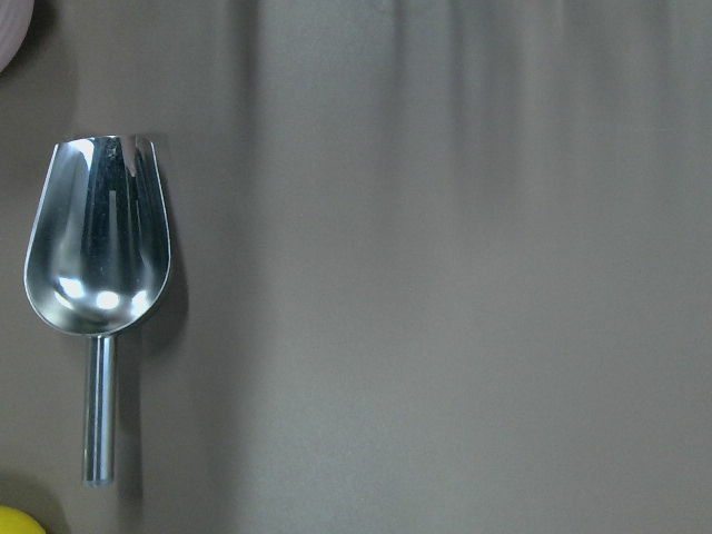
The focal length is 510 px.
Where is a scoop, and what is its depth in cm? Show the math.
Pixel: (98, 239)
Endpoints: (26, 288), (144, 318)
Size in pixels = √((144 - 26)² + (318 - 288)²) = 122 px
Physical size ≈ 7.9 cm
Distance from the camera = focal length × physical size / size in pixels = 510 × 7.9 / 122 = 33.0 cm
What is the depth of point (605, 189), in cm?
38.9
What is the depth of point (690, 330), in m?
0.390
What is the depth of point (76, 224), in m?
0.354
